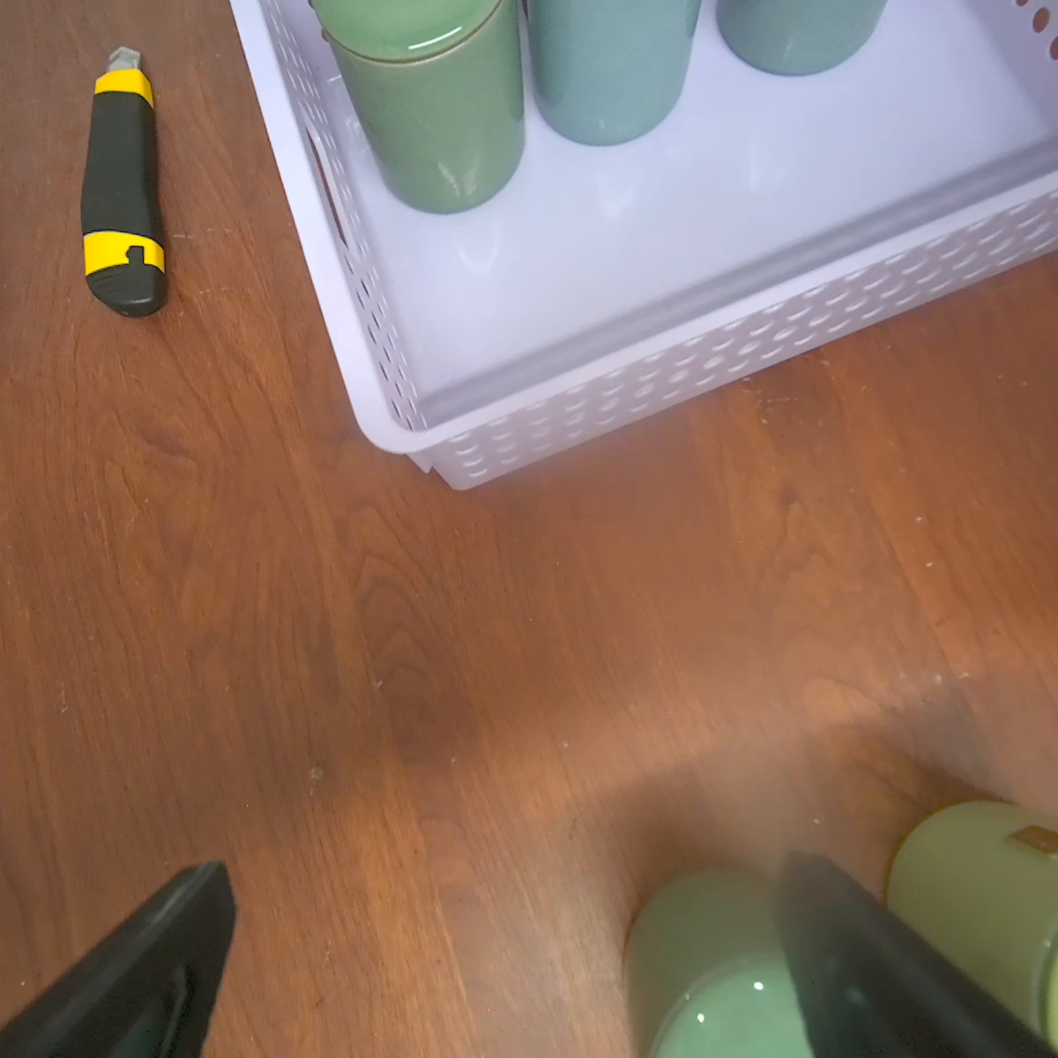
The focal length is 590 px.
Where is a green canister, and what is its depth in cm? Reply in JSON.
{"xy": [431, 56], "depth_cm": 22.5}
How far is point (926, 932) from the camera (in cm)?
20.0
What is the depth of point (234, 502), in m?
0.289
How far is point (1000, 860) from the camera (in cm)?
18.2
